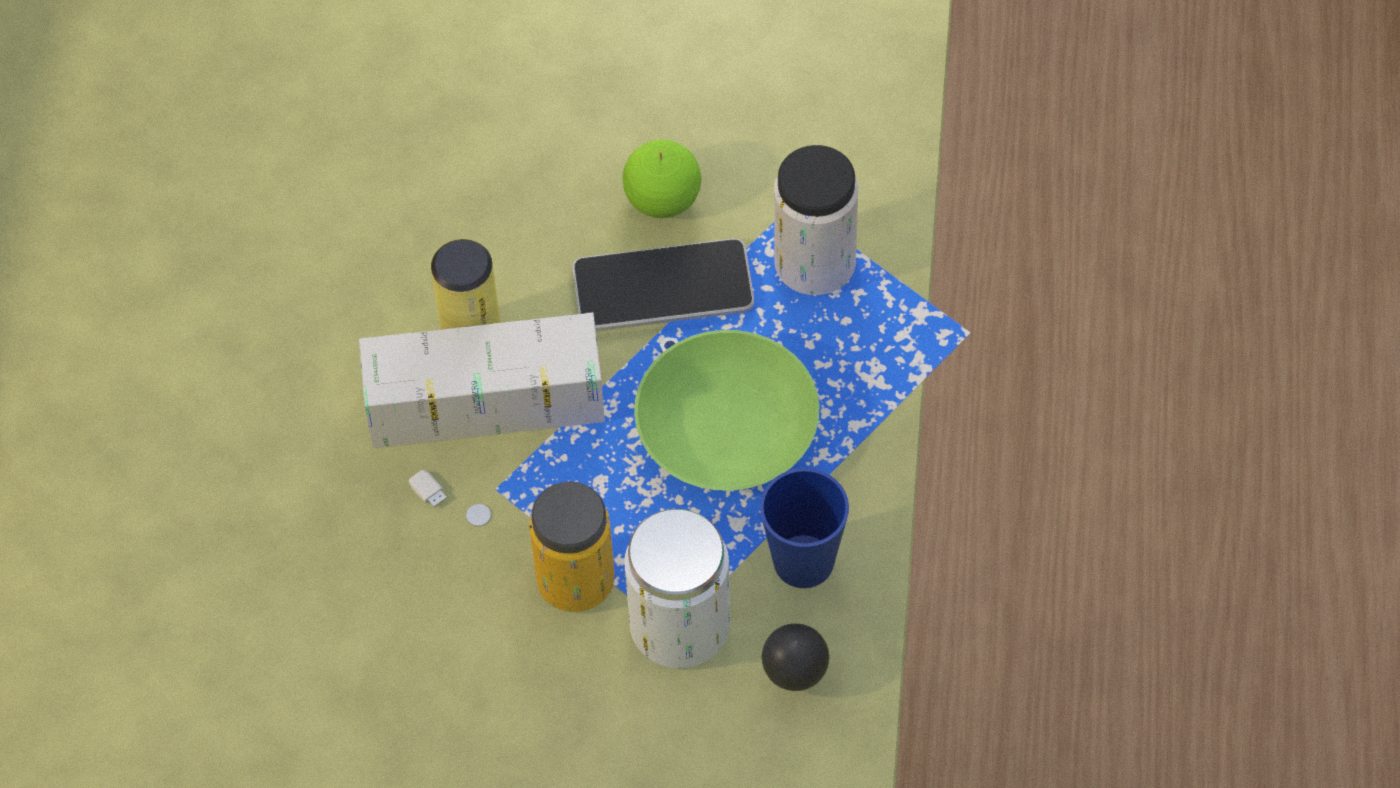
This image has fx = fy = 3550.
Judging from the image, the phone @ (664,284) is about 0.16 m long.
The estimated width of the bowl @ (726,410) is 0.16 m.
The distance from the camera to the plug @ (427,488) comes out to 3.07 m.
